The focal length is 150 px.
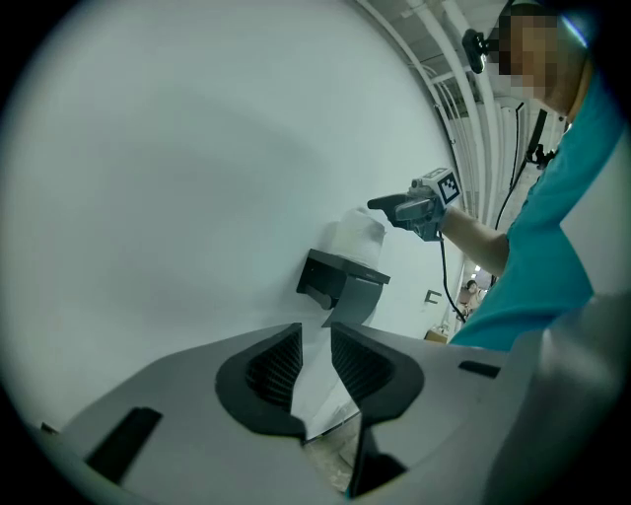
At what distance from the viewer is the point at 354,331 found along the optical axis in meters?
0.083

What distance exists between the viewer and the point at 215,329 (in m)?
0.223

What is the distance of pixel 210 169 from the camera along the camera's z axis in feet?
0.596

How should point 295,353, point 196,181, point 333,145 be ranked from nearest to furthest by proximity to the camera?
1. point 295,353
2. point 196,181
3. point 333,145

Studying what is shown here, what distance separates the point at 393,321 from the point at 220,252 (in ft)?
2.583

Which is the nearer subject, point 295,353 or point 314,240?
point 295,353

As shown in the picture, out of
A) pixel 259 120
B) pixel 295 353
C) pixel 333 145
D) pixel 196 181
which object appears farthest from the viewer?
pixel 333 145

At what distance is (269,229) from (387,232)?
40.8cm

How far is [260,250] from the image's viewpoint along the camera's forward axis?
255mm

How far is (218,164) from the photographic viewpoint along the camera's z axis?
18.7 centimetres

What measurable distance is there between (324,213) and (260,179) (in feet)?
0.495

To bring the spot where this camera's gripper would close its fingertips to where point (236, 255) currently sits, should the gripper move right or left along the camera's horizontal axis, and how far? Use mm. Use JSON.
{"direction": "left", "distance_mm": 141}

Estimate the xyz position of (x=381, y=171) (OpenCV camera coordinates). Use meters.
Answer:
(0.211, -0.264, 0.421)

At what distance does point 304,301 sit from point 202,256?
224mm

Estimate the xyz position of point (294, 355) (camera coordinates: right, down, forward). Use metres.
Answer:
(-0.014, 0.069, 0.088)

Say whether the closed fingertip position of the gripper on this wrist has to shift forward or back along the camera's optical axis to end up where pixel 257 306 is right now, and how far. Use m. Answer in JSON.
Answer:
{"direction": "forward", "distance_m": 0.157}

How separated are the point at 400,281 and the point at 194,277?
72.2 cm

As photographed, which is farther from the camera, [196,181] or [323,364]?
[323,364]

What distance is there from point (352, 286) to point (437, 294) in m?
1.277

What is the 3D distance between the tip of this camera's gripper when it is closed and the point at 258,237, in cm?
19.2

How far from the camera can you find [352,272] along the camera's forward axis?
0.249 metres

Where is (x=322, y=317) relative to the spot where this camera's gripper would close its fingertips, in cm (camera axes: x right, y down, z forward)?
(1.1, 11.3, 25.8)

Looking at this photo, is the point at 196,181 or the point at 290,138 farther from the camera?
the point at 290,138

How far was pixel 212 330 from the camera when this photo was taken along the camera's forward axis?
220mm

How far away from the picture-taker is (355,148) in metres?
0.345

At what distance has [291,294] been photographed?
30.6 cm

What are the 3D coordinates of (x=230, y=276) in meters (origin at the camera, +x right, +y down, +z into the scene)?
(-0.144, 0.040, 0.230)
